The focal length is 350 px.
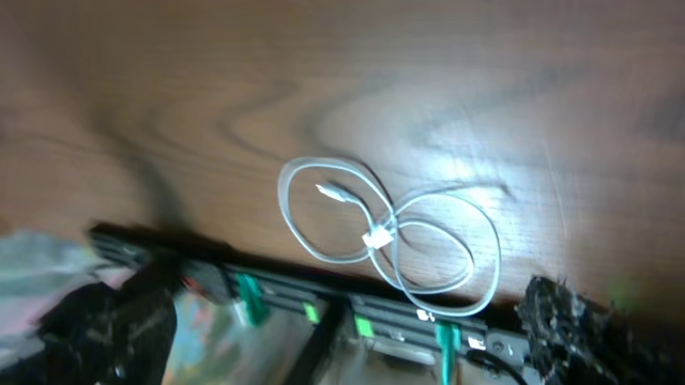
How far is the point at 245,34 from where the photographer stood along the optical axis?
0.930 feet

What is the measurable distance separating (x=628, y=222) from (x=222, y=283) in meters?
0.408

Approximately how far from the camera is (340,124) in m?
0.286

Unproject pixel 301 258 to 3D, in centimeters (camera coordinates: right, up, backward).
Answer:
(-4.3, -7.6, -39.1)

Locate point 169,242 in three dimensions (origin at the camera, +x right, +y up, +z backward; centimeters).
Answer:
(-23.6, -7.2, -48.2)

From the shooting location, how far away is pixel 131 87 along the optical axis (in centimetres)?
37.3

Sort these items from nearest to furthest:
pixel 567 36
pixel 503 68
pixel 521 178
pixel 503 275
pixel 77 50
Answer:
pixel 567 36, pixel 503 68, pixel 521 178, pixel 503 275, pixel 77 50

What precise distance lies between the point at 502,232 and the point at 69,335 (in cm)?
43.4

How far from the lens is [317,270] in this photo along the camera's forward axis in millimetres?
388

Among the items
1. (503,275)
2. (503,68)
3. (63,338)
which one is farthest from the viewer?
(63,338)

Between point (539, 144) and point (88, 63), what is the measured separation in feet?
1.495

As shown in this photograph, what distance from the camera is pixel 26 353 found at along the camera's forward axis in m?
0.324

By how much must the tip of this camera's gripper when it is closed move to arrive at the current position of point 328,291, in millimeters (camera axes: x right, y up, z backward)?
(-12, -73, -276)

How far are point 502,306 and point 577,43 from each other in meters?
0.215

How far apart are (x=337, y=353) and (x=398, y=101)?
0.263 meters

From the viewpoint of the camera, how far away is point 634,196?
8.69 inches

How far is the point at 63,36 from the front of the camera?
0.380 meters

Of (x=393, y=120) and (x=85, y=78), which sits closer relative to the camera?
(x=393, y=120)

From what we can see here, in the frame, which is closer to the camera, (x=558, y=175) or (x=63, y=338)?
(x=558, y=175)

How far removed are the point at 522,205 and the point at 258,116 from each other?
23.3 cm

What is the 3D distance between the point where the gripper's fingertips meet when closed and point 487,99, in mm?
193

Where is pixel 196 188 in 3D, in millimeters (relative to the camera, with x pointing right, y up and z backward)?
(-169, 2, -411)

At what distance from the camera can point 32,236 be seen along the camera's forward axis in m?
0.802

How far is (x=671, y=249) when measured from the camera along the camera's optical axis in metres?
0.226

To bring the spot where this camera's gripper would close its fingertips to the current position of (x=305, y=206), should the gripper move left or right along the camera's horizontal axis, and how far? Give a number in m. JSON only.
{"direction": "left", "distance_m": 0.034}

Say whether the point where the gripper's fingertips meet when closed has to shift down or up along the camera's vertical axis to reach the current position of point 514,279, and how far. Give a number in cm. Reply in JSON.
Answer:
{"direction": "down", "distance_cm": 3.9}

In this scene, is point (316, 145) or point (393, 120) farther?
point (316, 145)
